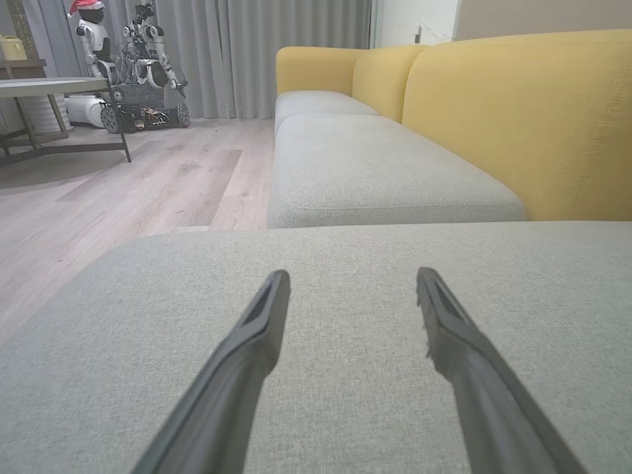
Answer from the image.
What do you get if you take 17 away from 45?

28

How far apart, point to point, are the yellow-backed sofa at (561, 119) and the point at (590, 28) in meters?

0.52 m

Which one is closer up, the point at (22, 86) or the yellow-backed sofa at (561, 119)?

the yellow-backed sofa at (561, 119)

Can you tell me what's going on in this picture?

A gripper is held just over a long cushioned sofa in a room with a pale wood floor, a table, and robots standing near some curtains.

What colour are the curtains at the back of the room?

The curtains are grey.

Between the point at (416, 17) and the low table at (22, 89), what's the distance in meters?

2.22 m

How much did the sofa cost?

Can't tell from the photo.

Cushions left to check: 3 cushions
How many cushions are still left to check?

3 cushions

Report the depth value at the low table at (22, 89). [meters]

1.58 m

